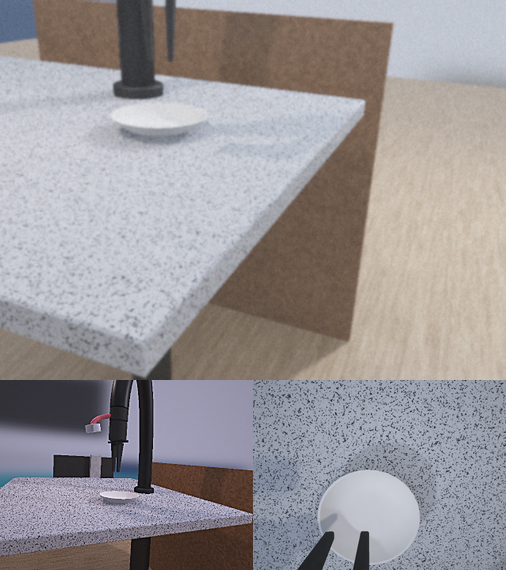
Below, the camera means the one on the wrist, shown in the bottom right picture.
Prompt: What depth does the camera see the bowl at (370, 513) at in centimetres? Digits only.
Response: 22.9

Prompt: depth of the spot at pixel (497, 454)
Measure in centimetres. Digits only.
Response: 21.8

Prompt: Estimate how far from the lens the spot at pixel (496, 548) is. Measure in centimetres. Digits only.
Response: 24.6

